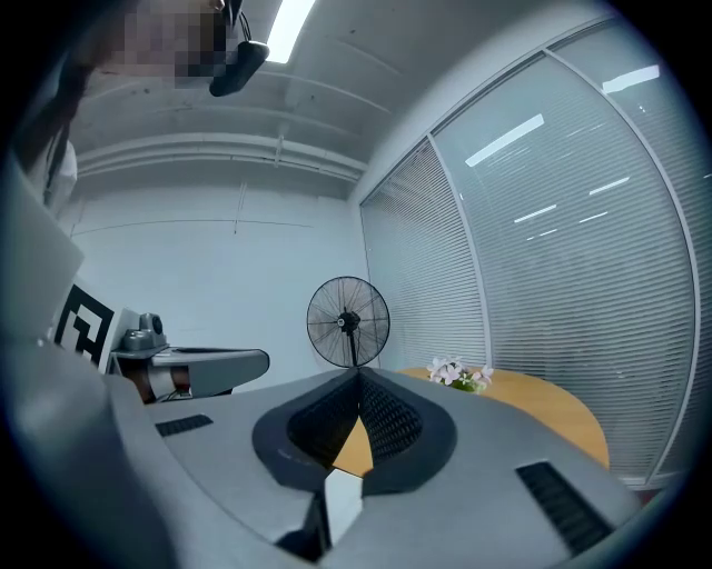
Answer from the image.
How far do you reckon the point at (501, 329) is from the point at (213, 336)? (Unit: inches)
approx. 85.1 in
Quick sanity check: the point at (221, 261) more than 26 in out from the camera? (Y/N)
Y
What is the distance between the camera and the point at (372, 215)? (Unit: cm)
approx. 174.1 cm
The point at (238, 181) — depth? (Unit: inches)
approx. 60.9 in
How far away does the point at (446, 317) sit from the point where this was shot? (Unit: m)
approx. 1.025 m
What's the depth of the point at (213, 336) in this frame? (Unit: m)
approx. 1.217 m
